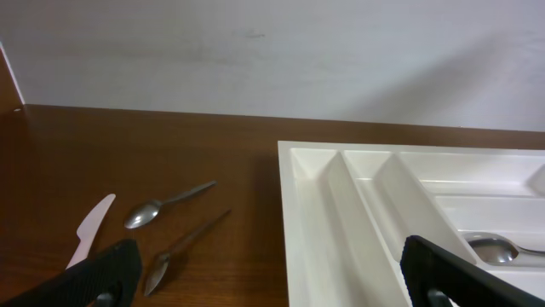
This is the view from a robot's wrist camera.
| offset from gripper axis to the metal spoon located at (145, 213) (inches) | left: 6, then down: 5 |
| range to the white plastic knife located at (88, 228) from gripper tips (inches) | 12 |
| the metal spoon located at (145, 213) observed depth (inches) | 13 |
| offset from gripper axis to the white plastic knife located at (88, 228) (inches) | left: 8, then down: 6 |
